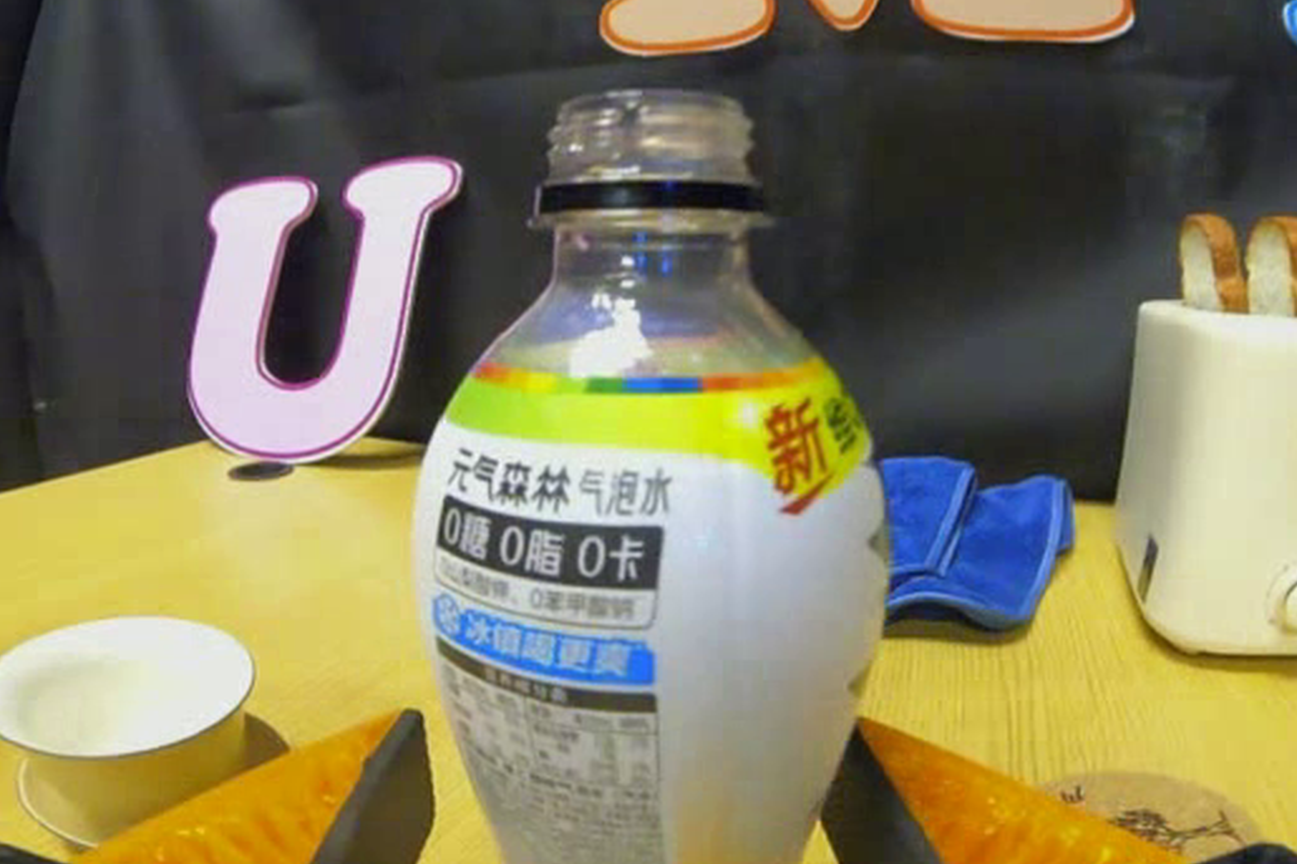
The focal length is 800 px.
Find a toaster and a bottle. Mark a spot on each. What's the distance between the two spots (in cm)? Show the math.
Toaster: at (1280, 472), depth ≈ 24.9 cm
Bottle: at (653, 610), depth ≈ 8.3 cm
Difference across the image ≈ 25.7 cm
Depth difference = 24.9 - 8.3 = 16.6 cm
Total distance = sqrt(difference across the image^2 + depth difference^2) = sqrt(25.7^2 + 16.6^2) = 30.6 cm
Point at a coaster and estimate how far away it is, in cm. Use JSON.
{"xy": [1144, 812], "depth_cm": 18.3}
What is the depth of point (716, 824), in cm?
9.3
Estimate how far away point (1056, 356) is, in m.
0.507
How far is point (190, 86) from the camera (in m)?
0.700
